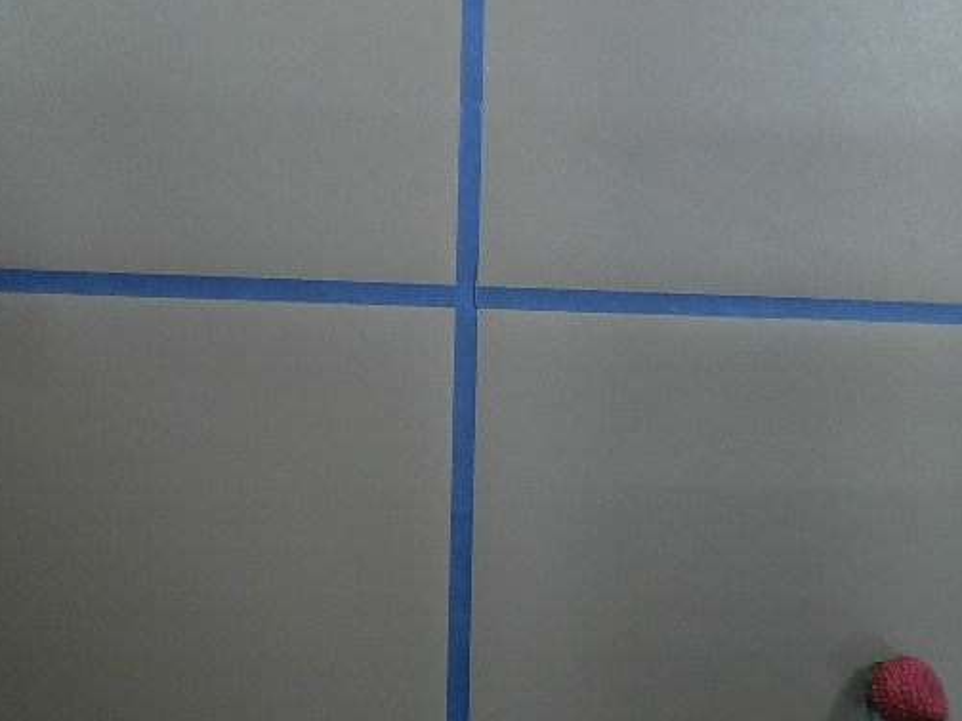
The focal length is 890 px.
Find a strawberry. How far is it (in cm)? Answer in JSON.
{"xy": [907, 695], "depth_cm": 37.8}
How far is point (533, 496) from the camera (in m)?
0.392
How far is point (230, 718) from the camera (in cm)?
37.9
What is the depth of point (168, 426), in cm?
37.8
